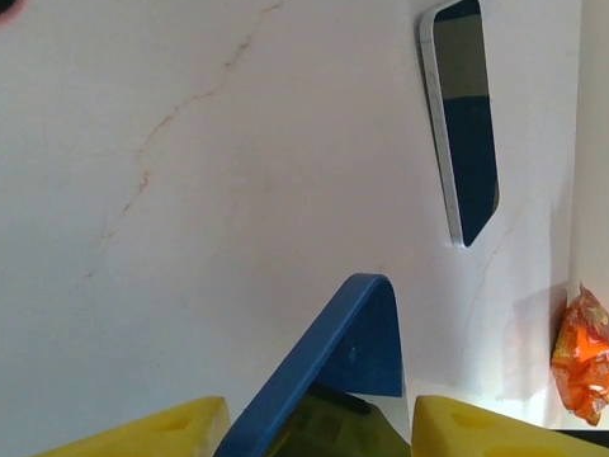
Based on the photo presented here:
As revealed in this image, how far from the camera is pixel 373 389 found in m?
0.117

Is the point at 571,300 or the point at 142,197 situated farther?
the point at 571,300

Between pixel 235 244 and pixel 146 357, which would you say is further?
pixel 235 244

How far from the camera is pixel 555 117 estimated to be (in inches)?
19.43

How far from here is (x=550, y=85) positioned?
1.546 ft

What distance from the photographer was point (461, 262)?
0.334 m

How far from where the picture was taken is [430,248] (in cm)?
29.8

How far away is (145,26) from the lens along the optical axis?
0.147 metres

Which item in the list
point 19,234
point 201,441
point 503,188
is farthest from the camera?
point 503,188

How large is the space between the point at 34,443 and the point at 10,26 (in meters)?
0.105

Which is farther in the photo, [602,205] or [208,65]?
[602,205]

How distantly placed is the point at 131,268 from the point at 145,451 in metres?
0.085

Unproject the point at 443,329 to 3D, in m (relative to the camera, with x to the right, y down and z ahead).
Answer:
(0.090, 0.065, 0.319)

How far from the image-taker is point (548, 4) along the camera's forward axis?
456mm

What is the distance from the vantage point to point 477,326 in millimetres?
364

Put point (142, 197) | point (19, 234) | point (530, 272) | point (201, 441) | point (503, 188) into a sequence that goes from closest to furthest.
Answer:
1. point (201, 441)
2. point (19, 234)
3. point (142, 197)
4. point (503, 188)
5. point (530, 272)

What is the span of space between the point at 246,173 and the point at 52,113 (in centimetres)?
6.9

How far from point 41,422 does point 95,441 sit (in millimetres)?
72

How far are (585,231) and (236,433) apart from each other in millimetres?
637

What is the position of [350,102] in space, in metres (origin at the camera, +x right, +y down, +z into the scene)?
(0.021, -0.057, 0.227)

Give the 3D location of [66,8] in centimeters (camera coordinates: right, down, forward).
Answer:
(-6.2, -5.7, 13.0)

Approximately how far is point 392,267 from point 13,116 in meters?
0.191

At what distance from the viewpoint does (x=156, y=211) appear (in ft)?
0.505
